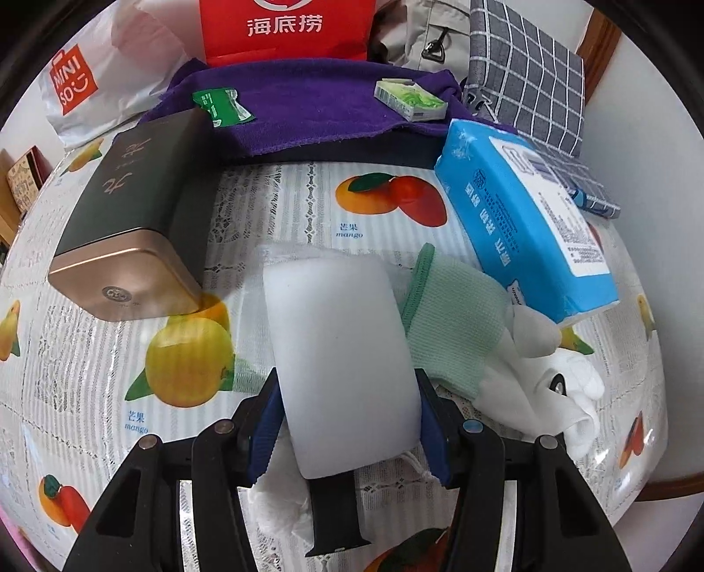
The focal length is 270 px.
Q1. Say whether the surface at x=181, y=490 is located less than 0.07 metres from the camera that shot this.
A1. No.

Q2. The surface at x=213, y=251: how much farther than the surface at x=243, y=374? Give it in meters.
A2. 0.026 metres.

Q3. Measure how far the surface at x=423, y=489 and the surface at x=455, y=279 are from each other. Give it in meters.
A3. 0.110 metres.

Q4. As seen in the photo, which lies farther from the camera: the surface at x=455, y=279 or the surface at x=239, y=185?
A4. The surface at x=239, y=185.

Q5. Q: distance between the surface at x=181, y=490 and the surface at x=213, y=251? Give it in meters.
A5. 0.138 metres.

Q6. Depth of the surface at x=334, y=426 from the viewer? Give it in meters.
A6. 0.092 metres.

Q7. The surface at x=334, y=426 to the surface at x=243, y=374, how far? Give it in meters.
A7. 0.058 metres.

Q8. Tell me the distance from the viewpoint to the surface at x=423, y=489. Give it in meters.
A8. 0.109 metres.

